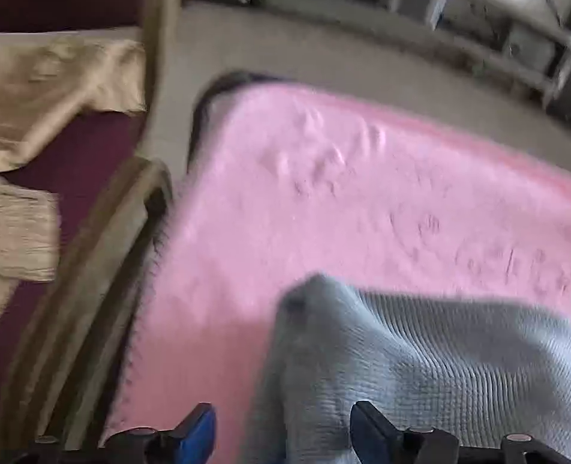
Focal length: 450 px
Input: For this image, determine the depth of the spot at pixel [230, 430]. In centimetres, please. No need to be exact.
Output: Around 20 cm
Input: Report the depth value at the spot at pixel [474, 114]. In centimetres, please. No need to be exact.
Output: Around 174 cm
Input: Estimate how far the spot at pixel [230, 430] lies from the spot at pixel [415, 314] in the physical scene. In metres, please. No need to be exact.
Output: Around 0.11 m
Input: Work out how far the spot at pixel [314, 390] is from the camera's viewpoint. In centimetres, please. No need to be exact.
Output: Around 16 cm
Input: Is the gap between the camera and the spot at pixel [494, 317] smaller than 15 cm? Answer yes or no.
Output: No
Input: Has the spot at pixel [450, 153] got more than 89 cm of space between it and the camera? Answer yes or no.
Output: No
